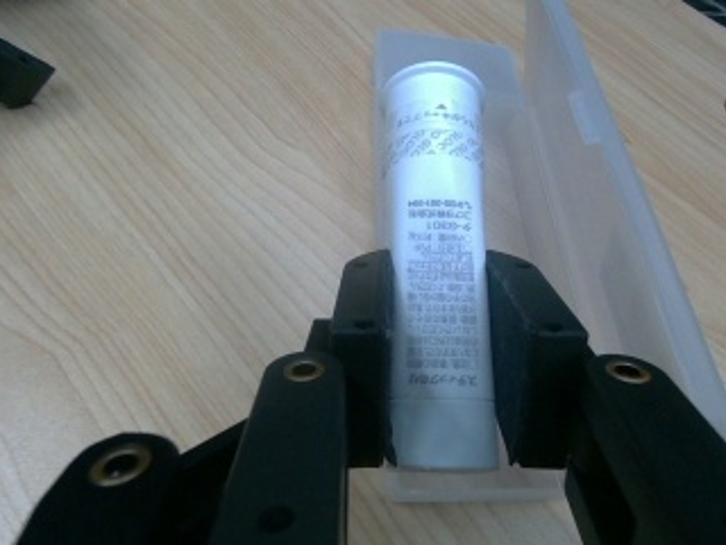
Prompt: Can you tell how far pixel [153, 51] is from the camera? Answer in a sentence.
Response: The estimated depth of pixel [153, 51] from the camera is 245 mm.

Prompt: What's the distance to pixel [597, 89] from the camera position? Answer in a sentence.
Response: The photo places pixel [597, 89] at a depth of 131 mm.

Prompt: what is distance of pixel [361, 518] to the camera
Answer in a sentence.
Response: Pixel [361, 518] has a depth from the camera of 147 mm.

Prompt: Quick one: depth of pixel [62, 248]? Answer in a sentence.
Response: In camera coordinates, pixel [62, 248] has a depth of 181 mm.

Prompt: Tell me: pixel [488, 382] or pixel [73, 39], which is nearer the camera? Answer in a sentence.
Response: Weighing pixel [488, 382] against pixel [73, 39] for camera distance, the nearer is pixel [488, 382].

Prompt: camera to pixel [556, 507] distance pls
Answer in a sentence.
Response: Looking through the camera, pixel [556, 507] is about 156 mm away.

